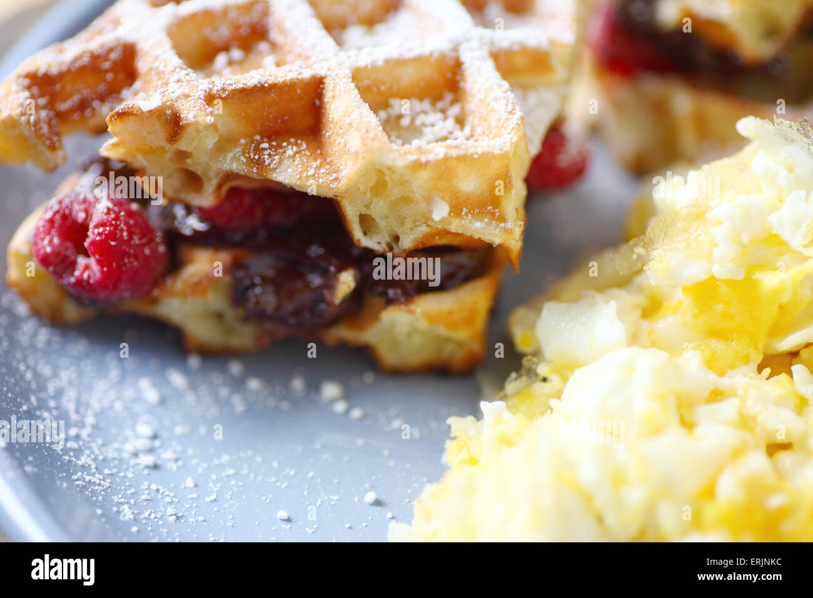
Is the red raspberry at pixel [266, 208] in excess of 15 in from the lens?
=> no
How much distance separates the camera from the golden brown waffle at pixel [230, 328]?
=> Its depth is about 7.4 in.
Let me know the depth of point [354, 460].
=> It's 6.8 in away.
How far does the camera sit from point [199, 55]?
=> Looks like 7.0 in.
